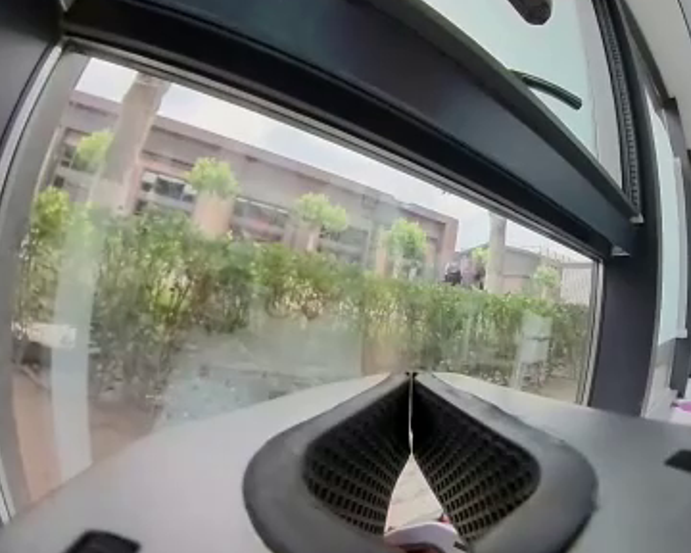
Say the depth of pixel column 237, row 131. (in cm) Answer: 23.7 cm
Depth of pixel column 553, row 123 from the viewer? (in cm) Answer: 23.2 cm
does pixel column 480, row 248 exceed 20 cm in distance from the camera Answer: Yes
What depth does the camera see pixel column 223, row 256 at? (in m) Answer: 0.263 m
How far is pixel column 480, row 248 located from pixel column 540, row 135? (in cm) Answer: 16.4 cm
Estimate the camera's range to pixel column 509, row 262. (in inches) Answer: 14.9 in
